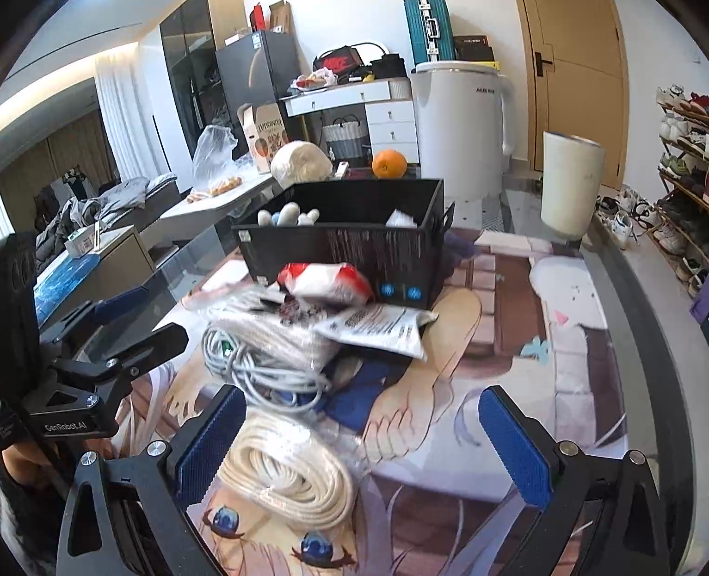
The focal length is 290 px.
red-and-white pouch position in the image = (326, 281)
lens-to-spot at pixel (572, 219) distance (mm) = 262
